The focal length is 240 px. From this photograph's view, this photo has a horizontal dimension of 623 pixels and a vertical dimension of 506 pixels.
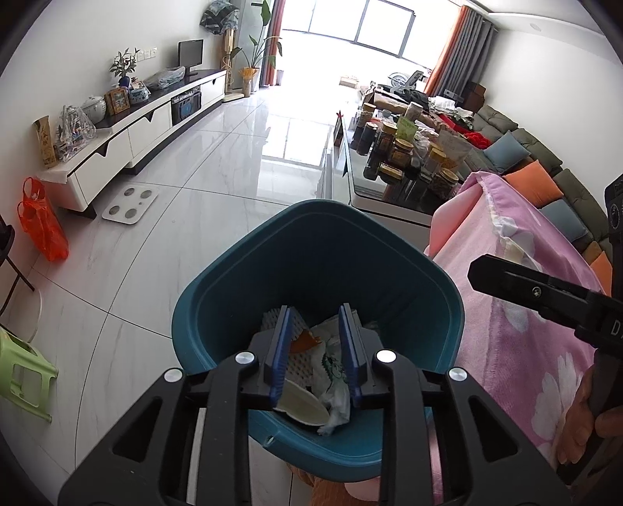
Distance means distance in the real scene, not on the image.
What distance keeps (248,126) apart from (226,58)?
118.4 cm

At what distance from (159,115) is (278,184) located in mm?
1007

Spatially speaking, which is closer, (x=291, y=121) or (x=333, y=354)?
(x=333, y=354)

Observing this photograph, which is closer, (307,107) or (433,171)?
(433,171)

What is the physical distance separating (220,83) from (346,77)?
2642 millimetres

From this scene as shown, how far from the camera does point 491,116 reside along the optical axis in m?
1.80

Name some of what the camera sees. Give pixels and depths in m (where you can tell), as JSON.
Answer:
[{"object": "white foam net", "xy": [298, 364]}, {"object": "crumpled wrapper", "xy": [333, 374], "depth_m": 0.256}, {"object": "teal bin", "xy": [241, 280], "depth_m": 0.205}]

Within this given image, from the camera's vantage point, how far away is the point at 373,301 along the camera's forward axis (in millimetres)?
252

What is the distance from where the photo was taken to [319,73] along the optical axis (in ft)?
11.57

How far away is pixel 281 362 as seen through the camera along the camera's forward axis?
3.11 inches

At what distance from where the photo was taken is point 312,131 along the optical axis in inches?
77.36

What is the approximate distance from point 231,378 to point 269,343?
25mm

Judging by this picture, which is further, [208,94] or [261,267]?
[208,94]

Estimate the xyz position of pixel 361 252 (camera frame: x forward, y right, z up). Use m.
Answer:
(0.232, 0.047, -0.002)

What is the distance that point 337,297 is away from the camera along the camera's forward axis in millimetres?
275

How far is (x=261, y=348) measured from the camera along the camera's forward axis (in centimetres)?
8.3

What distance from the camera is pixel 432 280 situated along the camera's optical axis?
20.1cm

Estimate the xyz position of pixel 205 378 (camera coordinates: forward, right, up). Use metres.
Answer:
(0.068, -0.038, -0.044)
